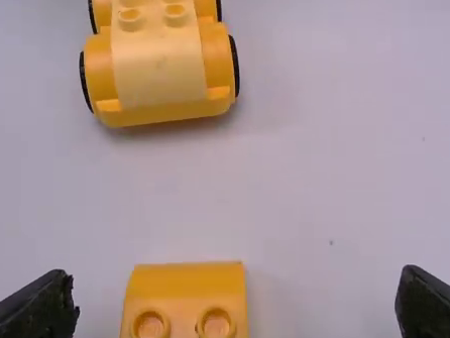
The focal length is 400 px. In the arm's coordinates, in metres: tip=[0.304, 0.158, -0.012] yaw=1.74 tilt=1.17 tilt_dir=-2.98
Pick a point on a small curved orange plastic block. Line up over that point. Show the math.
Small curved orange plastic block: at (187, 285)
Where the gripper would land: (234, 299)
Offset right in the image ≈ -0.012 m
Offset up in the image ≈ 0.003 m
Image right, in the arm's axes = (cos(yaw), sin(yaw)) = (cos(1.74), sin(1.74)) = (-0.168, 0.986)
Image up, in the arm's axes = (-sin(yaw), cos(yaw)) = (-0.986, -0.168)
Move = offset right × image right + offset up × image up = -0.012 × (-0.168, 0.986) + 0.003 × (-0.986, -0.168) = (-0.001, -0.012) m
Target = tip + move = (0.304, 0.158) + (-0.001, -0.012) = (0.303, 0.146) m
Length of the move = √((-0.001)² + (-0.012)²) = 0.012 m
Already lined up (within 0.02 m)? 0.012 < 0.02, so yes
